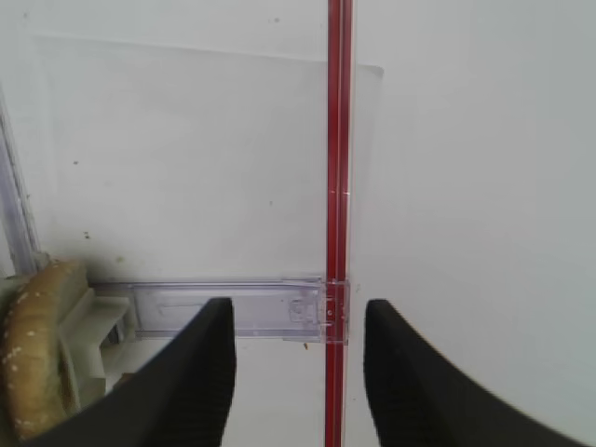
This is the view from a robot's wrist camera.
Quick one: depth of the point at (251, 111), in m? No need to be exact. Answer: Estimated at 0.21 m.
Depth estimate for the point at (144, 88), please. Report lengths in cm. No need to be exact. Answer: The camera is 21 cm from the point at (144, 88).
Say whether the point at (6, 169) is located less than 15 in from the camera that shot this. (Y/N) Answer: Y.
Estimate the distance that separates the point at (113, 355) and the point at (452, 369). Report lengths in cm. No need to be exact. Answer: Straight line: 19 cm.
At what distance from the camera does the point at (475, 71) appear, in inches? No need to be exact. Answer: 8 in from the camera.
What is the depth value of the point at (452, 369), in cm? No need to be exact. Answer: It's about 8 cm away.
